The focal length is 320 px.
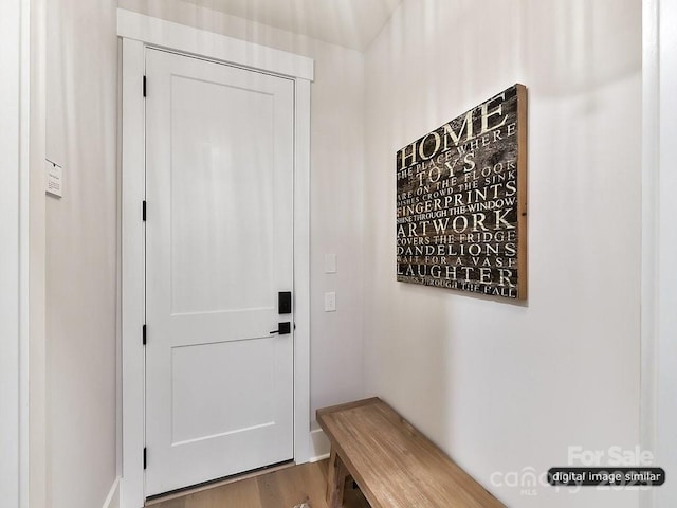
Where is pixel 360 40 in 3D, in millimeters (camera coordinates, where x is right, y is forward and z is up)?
(143, 2074, 1403)

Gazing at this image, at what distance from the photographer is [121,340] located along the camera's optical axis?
1636mm

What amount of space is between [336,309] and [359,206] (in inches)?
28.2

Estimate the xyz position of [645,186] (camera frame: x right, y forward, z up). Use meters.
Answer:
(0.57, 0.58, 0.12)

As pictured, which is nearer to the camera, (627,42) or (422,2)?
(627,42)

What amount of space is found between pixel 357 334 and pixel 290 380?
1.74ft

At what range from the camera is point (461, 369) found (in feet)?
4.37

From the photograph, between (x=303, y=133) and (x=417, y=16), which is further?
(x=303, y=133)

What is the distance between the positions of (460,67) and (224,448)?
91.0 inches

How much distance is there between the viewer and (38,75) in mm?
835

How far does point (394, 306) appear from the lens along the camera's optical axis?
1844 mm

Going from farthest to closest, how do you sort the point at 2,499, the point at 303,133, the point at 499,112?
the point at 303,133
the point at 499,112
the point at 2,499

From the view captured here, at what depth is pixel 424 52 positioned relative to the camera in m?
1.57

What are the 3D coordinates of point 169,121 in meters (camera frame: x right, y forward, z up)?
(-0.92, 1.73, 0.73)

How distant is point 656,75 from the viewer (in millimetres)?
561

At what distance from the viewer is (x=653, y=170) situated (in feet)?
1.86

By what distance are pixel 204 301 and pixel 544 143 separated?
1.74 metres

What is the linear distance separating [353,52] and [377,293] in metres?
1.65

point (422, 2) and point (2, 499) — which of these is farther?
point (422, 2)

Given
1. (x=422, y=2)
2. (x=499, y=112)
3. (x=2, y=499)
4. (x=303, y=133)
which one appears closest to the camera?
(x=2, y=499)

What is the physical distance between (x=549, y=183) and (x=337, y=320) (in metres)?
1.49

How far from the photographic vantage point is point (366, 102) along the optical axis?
7.07 ft

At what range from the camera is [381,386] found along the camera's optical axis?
1.97 metres
